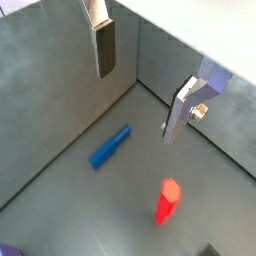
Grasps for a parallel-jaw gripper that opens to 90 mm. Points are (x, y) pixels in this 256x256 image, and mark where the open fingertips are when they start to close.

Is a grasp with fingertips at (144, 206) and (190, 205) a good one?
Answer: Yes

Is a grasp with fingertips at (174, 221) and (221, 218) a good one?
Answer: No

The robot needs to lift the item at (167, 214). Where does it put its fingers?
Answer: [[152, 189], [181, 214]]

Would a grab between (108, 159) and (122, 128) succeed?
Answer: No

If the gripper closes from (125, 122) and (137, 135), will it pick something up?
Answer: No

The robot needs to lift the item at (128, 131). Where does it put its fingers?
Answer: [[102, 141], [115, 161]]

